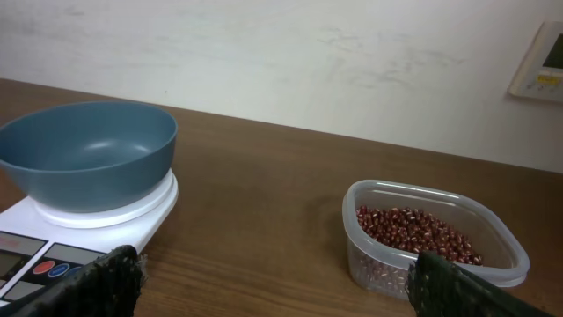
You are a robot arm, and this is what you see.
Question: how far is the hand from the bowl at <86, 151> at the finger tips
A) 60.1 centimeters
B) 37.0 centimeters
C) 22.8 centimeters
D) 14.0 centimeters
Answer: B

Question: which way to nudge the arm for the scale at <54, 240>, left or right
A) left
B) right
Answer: A

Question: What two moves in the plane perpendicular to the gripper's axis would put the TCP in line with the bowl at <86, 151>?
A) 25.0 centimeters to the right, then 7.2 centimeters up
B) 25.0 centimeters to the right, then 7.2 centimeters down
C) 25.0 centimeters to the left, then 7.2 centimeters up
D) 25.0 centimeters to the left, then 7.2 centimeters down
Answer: D

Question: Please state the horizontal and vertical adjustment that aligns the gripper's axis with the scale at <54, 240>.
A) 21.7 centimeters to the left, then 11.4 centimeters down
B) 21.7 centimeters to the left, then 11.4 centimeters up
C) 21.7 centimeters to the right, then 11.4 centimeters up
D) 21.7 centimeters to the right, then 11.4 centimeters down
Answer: A

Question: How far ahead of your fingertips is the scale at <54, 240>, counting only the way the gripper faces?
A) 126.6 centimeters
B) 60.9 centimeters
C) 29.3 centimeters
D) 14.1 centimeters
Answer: D

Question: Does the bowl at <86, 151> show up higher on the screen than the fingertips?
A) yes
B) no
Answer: A

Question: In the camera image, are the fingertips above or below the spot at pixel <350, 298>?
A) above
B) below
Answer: A

